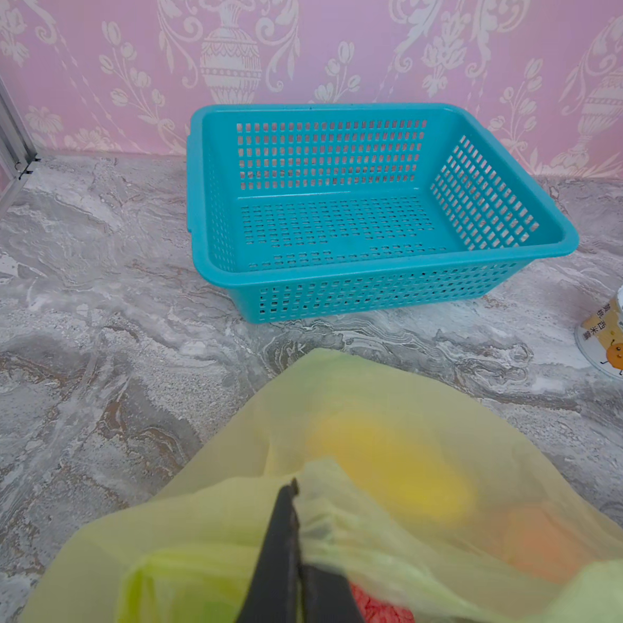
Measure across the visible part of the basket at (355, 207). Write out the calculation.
True size ≈ 35.5 cm
Edges: (188, 214), (559, 211)
Size in pixels = √((559 - 188)² + (214 - 211)²) = 371 px
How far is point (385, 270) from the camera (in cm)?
28.6
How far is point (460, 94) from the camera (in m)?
0.512
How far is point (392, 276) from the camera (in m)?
0.322
